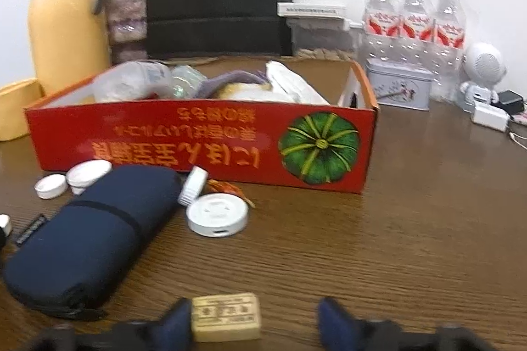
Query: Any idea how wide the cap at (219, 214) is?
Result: Width-wise, the cap at (219, 214) comes in at 4.1 cm.
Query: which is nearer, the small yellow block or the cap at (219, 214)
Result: Weighing the small yellow block against the cap at (219, 214) for camera distance, the nearer is the small yellow block.
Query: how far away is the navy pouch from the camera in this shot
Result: The navy pouch is at a depth of 15.7 cm.
